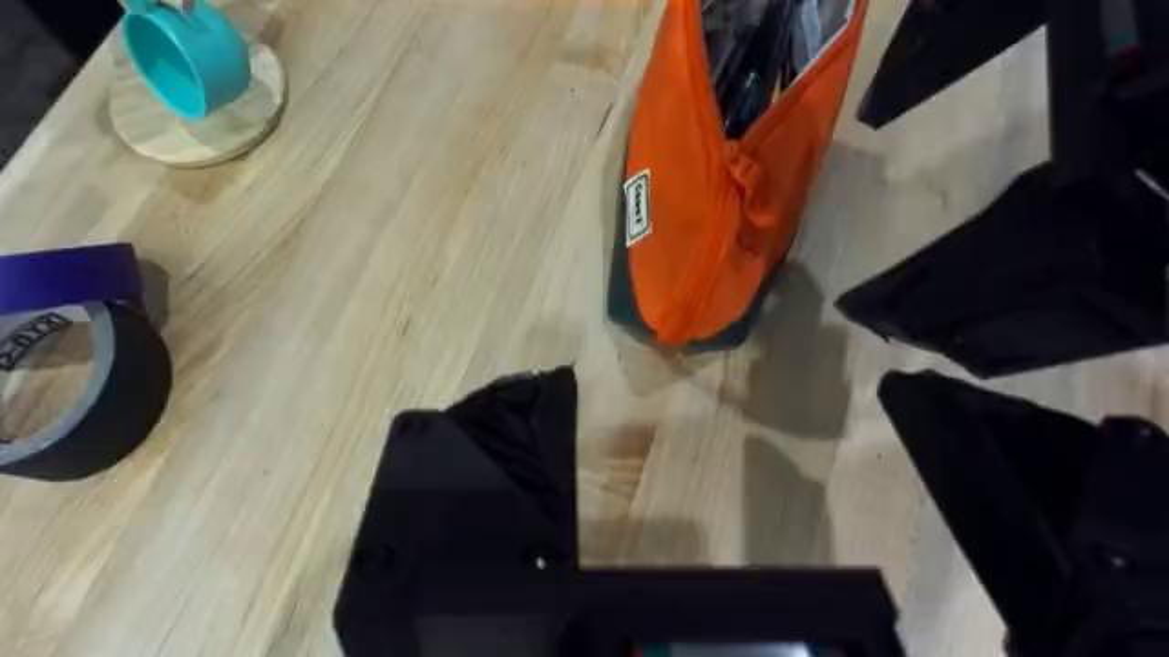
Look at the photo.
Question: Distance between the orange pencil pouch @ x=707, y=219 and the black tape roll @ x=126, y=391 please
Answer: 280 mm

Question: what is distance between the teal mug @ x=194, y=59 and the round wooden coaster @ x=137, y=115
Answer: 104 mm

